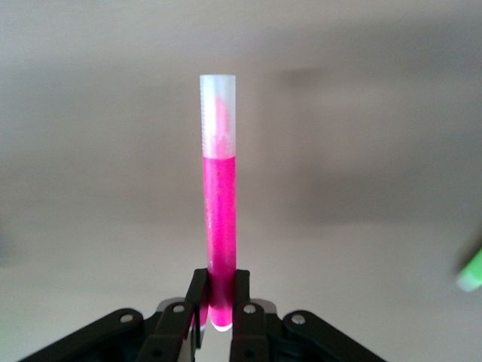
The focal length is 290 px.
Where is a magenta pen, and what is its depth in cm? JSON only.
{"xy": [218, 87], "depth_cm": 12.0}
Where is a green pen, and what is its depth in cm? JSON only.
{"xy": [469, 280], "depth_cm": 24.1}
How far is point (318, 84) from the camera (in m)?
0.187
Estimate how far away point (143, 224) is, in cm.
27.1
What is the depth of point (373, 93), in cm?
18.5
